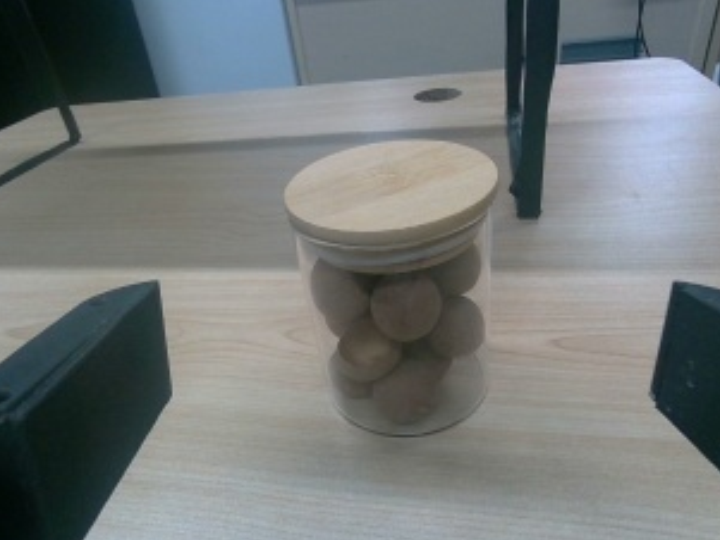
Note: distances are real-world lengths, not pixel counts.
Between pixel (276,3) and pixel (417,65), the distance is 0.46 m.
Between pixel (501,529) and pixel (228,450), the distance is 0.10 m.
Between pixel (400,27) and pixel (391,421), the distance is 1.52 m.
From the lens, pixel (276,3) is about 1.53 m away.
